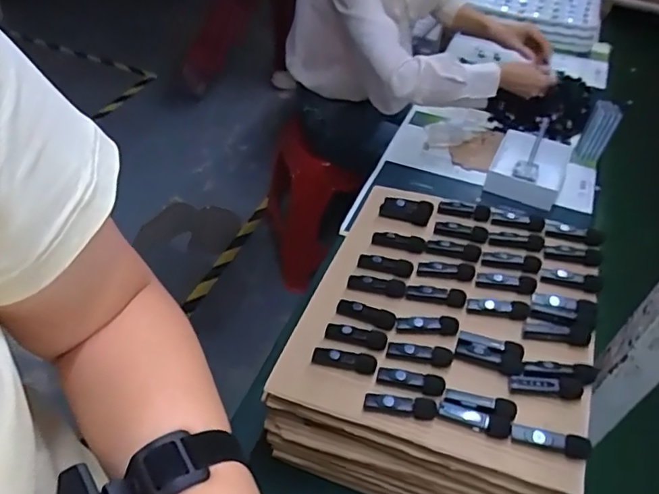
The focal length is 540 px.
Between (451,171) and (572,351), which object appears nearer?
(572,351)

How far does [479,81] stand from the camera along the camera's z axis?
98.2 centimetres

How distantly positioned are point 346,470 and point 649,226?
50.22 inches

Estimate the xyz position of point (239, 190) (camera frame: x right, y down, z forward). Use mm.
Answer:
(-358, -224, 2131)

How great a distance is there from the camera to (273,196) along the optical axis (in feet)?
5.914

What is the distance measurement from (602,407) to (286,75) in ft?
7.246

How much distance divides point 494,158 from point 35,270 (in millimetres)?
934

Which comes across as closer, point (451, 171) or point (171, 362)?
point (171, 362)

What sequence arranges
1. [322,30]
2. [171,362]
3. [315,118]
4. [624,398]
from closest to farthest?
1. [171,362]
2. [624,398]
3. [322,30]
4. [315,118]

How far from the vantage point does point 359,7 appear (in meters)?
1.007

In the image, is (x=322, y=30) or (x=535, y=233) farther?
(x=322, y=30)

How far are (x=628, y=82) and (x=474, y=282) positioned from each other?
3.182 ft

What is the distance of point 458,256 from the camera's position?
0.638 metres

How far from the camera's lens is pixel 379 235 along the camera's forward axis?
26.53 inches

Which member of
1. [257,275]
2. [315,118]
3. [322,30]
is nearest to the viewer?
[322,30]

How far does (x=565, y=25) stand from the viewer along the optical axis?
1.312 metres

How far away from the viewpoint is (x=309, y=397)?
0.527m

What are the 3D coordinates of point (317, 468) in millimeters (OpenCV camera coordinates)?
(-14, 251, 609)

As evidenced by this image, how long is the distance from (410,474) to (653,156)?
121.7 centimetres

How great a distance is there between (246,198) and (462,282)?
160.1cm

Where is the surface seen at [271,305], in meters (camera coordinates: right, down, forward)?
(-0.181, 0.181, 1.662)

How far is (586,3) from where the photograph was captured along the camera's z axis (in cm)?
141.6

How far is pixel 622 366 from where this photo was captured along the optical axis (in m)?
0.495
